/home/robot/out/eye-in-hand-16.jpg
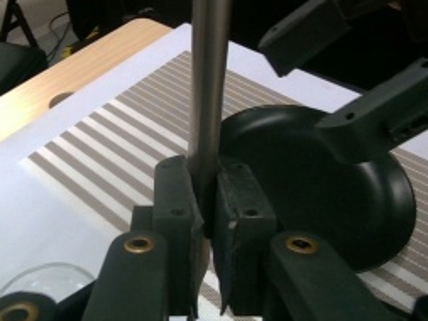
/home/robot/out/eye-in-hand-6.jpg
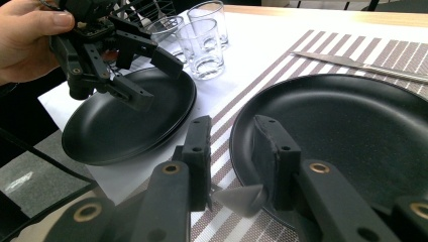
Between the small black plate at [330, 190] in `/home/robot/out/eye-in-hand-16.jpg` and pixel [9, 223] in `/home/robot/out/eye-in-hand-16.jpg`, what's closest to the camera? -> pixel [9, 223] in `/home/robot/out/eye-in-hand-16.jpg`
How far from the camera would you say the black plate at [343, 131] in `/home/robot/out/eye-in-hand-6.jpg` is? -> 24.5cm
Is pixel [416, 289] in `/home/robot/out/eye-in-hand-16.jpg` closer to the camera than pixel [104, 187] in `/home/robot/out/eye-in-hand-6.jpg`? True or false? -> false
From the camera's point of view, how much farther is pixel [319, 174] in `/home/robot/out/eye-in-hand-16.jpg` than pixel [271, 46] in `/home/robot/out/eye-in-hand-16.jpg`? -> 21.0cm
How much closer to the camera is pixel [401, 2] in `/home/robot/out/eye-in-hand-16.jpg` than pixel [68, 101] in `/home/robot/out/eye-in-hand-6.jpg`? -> 29.1cm
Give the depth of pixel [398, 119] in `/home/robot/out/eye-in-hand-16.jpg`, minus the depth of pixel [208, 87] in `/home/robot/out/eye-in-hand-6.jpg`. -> -25.4cm
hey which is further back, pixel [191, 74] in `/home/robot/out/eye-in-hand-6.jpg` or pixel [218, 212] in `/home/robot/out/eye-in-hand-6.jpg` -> pixel [191, 74] in `/home/robot/out/eye-in-hand-6.jpg`
